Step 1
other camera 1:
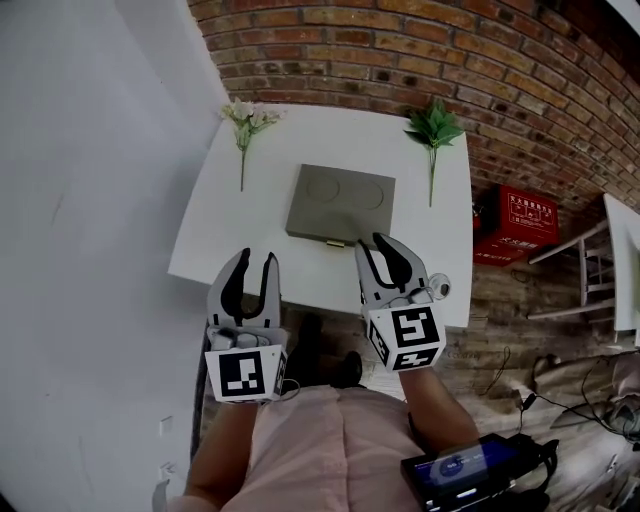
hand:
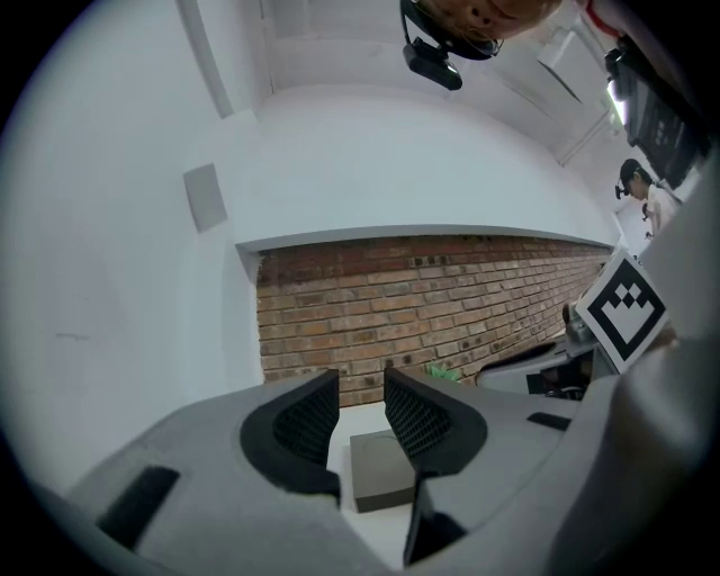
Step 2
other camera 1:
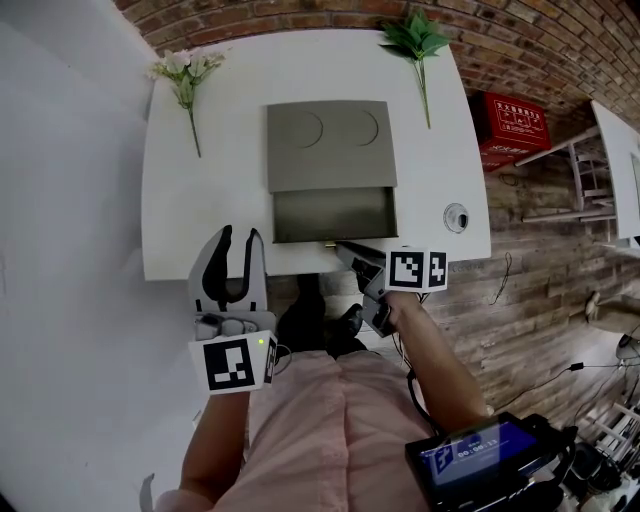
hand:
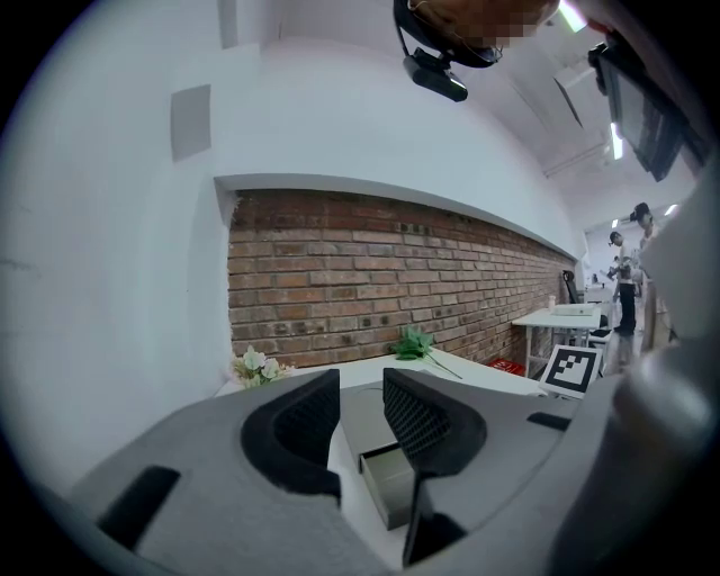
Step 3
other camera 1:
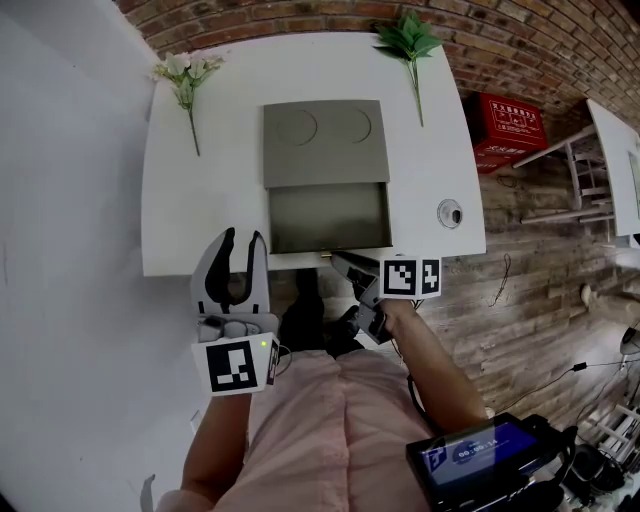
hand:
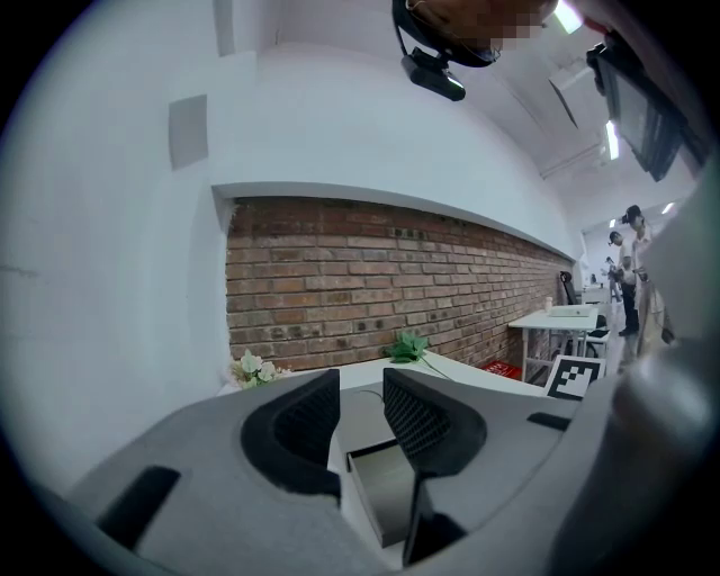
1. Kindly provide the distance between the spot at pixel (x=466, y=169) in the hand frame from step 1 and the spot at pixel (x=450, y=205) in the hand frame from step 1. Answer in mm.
372 millimeters
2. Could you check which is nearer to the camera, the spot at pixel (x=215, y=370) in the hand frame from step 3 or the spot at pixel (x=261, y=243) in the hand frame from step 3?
The spot at pixel (x=215, y=370) in the hand frame from step 3
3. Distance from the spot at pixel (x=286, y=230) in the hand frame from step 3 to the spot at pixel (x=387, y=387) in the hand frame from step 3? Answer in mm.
664 millimeters
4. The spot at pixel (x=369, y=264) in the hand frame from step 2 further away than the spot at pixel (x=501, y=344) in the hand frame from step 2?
No
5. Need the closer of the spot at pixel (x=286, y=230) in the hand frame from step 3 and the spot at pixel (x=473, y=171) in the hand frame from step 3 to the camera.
The spot at pixel (x=286, y=230) in the hand frame from step 3
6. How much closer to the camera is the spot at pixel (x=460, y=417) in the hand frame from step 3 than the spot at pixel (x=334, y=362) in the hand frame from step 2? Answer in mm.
551 millimeters
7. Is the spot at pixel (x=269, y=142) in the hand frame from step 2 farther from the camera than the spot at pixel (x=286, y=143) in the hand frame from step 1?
No
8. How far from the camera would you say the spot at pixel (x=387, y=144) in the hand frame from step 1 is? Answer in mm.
735 millimeters
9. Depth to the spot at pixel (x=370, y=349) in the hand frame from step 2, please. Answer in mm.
648 millimeters
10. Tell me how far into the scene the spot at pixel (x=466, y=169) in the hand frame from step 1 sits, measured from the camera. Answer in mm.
758 millimeters
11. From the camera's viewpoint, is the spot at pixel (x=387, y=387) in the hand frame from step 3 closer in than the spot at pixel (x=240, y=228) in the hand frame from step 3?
Yes
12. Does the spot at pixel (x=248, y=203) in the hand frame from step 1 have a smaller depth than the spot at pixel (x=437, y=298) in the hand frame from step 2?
Yes
